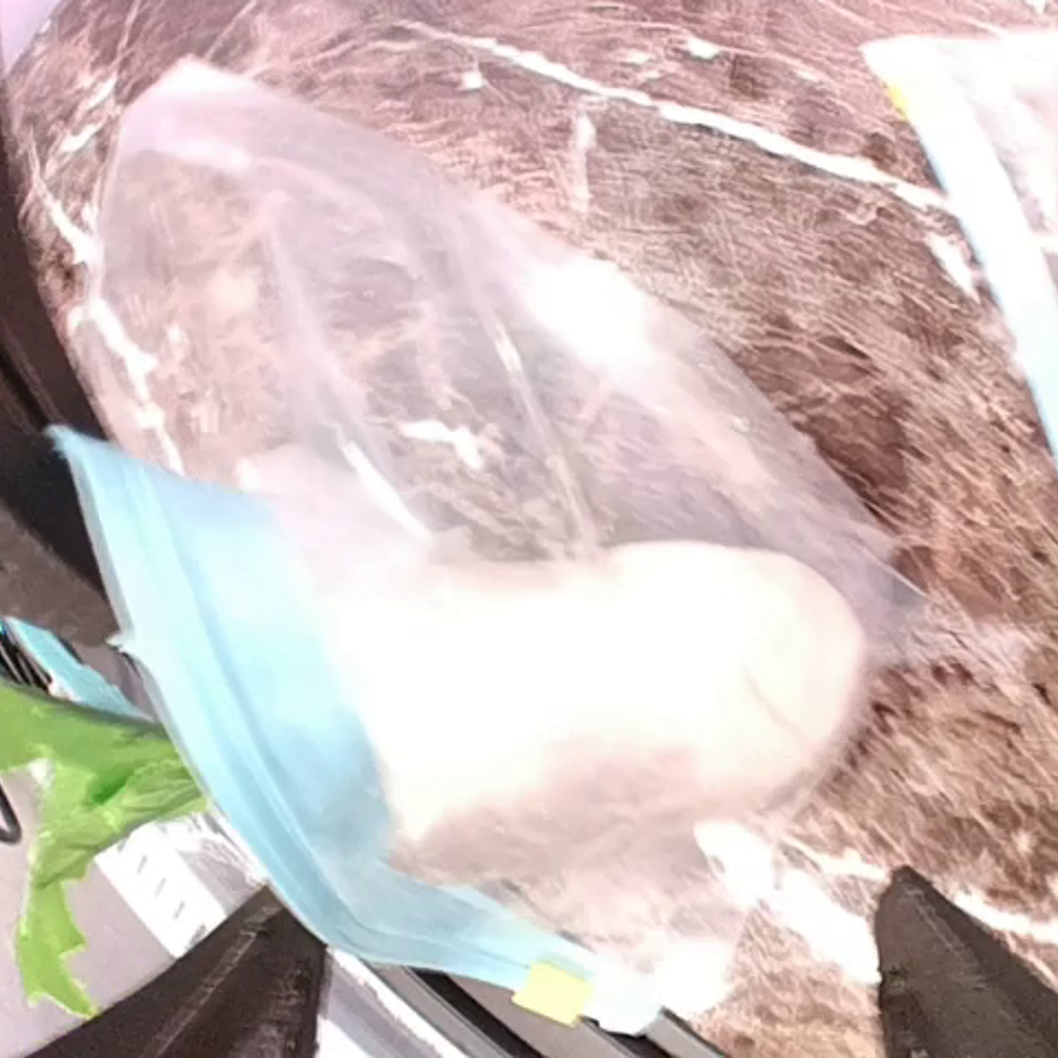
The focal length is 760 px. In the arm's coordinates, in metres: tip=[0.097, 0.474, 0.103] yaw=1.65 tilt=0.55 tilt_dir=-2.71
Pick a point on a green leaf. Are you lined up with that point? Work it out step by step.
Green leaf: pixel (122, 776)
Where the gripper would land: (678, 764)
Gap right in the image ≈ -0.065 m
Gap up in the image ≈ 0.017 m
Image right, in the arm's axes = (cos(yaw), sin(yaw)) = (cos(1.65), sin(1.65)) = (-0.079, 0.997)
Image up, in the arm's axes = (-sin(yaw), cos(yaw)) = (-0.997, -0.079)
Move = gap right × image right + gap up × image up = -0.065 × (-0.079, 0.997) + 0.017 × (-0.997, -0.079) = (-0.012, -0.066) m
Target = tip + move = (0.097, 0.474) + (-0.012, -0.066) = (0.085, 0.408) m
Distance to move = √((-0.012)² + (-0.066)²) = 0.067 m
Lined up (within 0.02 m)? 0.067 ≥ 0.02, so no
